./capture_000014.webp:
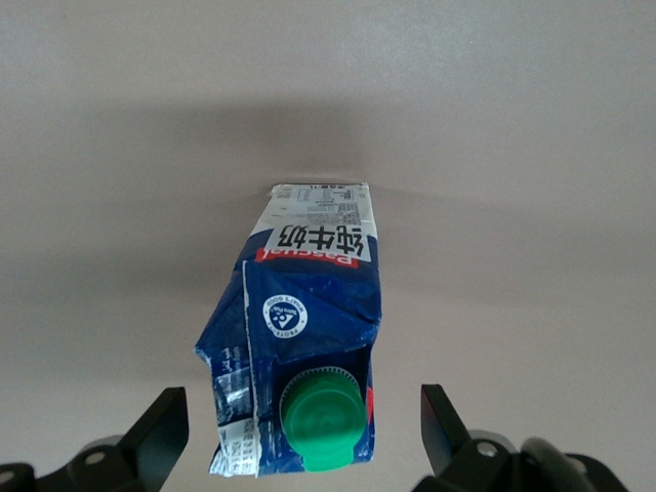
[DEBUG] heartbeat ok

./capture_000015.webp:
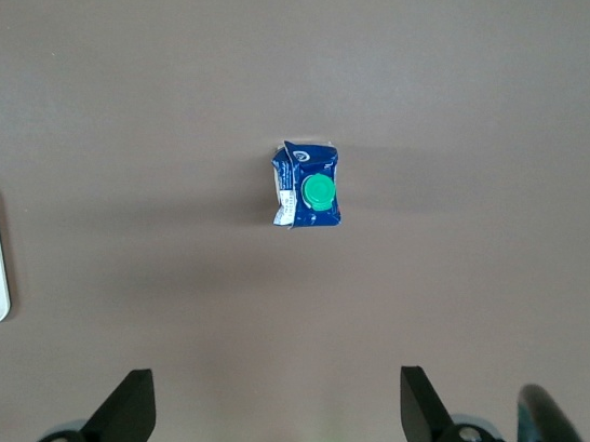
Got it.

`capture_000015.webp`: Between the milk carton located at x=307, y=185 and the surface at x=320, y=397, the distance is 41.7 cm.
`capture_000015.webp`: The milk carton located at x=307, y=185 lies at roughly 39.6 cm from the camera.
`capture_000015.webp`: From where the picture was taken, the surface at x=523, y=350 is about 64.6 cm away.
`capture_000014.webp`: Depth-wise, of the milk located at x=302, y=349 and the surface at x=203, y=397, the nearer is the milk located at x=302, y=349.
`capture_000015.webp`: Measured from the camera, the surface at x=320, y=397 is 66.7 cm away.
